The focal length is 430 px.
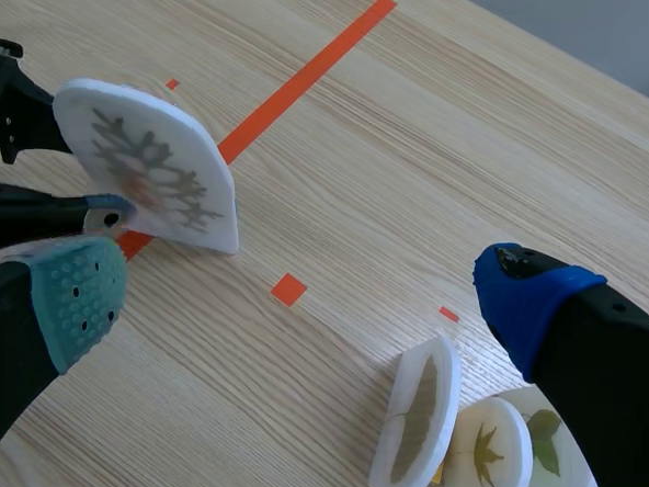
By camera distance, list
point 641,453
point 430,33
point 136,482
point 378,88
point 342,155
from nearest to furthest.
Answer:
1. point 641,453
2. point 136,482
3. point 342,155
4. point 378,88
5. point 430,33

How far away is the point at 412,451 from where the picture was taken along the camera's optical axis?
0.224m

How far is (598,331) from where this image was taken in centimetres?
7.5

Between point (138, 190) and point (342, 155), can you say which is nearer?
point (138, 190)

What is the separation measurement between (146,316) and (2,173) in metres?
0.167

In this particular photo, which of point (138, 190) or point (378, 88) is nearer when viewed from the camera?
point (138, 190)

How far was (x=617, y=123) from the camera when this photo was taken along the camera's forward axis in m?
0.427

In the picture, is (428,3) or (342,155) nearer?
(342,155)

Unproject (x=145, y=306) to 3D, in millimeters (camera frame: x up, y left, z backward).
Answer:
(-45, 128, -310)

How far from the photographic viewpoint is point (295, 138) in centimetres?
38.1

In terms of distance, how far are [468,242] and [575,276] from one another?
11.16 inches

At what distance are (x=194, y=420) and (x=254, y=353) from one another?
2.26 inches

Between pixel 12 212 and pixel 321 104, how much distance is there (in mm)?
264

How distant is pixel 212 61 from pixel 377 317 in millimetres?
282

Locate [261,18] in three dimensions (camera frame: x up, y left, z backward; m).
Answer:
(0.229, 0.064, -0.435)

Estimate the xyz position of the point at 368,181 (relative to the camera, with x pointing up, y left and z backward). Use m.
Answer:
(0.054, -0.039, -0.372)

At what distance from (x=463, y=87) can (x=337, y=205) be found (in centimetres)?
19.3

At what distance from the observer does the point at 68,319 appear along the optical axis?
9.1 cm

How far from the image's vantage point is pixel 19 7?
0.409 m

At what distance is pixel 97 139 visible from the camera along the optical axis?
0.236 metres

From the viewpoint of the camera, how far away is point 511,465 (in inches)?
8.29

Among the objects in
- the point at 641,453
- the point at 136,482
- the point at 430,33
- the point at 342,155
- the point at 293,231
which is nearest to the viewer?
the point at 641,453

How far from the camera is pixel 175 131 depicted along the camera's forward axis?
0.216m
